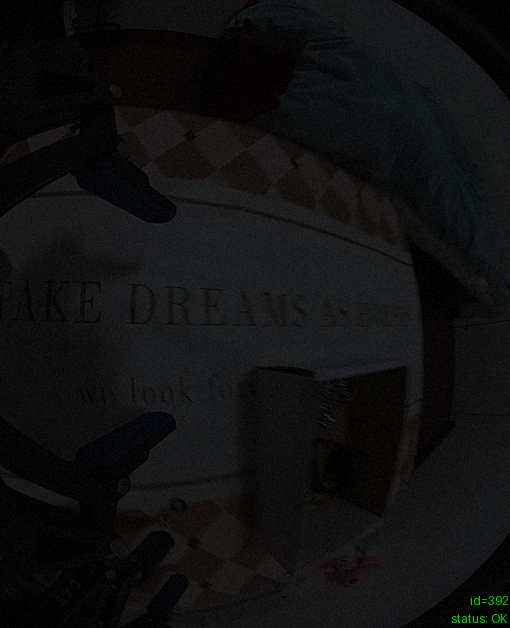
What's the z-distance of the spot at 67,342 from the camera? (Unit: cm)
12.8
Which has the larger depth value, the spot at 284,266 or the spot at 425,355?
spot at 425,355
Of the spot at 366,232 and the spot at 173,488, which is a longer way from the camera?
spot at 366,232
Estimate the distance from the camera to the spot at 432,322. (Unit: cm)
126.5
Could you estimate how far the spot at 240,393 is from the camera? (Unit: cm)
17.7
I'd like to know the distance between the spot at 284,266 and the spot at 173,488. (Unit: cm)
20.7
